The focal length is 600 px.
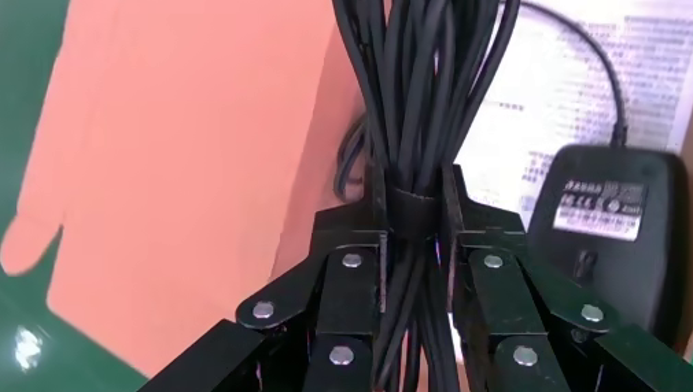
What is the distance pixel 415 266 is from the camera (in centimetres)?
15.7

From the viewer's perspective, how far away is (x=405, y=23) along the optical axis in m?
0.145

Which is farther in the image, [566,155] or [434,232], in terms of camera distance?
[566,155]

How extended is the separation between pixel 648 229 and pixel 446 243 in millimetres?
98

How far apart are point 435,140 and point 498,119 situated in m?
0.125

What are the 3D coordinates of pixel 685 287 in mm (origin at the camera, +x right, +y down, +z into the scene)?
(125, 34, 214)

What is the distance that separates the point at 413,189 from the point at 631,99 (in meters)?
0.126

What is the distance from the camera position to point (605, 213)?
0.694ft

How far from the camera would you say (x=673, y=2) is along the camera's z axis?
221 millimetres

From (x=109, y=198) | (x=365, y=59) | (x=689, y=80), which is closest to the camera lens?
(x=365, y=59)

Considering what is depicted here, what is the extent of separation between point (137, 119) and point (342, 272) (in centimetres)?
28.9

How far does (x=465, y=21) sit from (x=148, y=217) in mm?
262

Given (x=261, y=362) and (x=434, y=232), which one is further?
(x=434, y=232)

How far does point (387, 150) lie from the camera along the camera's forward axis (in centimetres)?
15.6

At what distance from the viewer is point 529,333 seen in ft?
0.319

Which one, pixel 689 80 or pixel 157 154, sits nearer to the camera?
pixel 689 80

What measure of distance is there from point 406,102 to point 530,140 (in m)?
0.124

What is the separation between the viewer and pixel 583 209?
0.217 metres

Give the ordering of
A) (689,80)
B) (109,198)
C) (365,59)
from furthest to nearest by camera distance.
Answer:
(109,198) > (689,80) > (365,59)

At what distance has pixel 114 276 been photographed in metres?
0.376

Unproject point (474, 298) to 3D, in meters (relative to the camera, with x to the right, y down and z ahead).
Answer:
(0.024, 0.019, 0.113)

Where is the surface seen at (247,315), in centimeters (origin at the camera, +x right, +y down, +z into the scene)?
(-1.8, 2.1, 10.9)

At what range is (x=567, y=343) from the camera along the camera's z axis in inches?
4.16
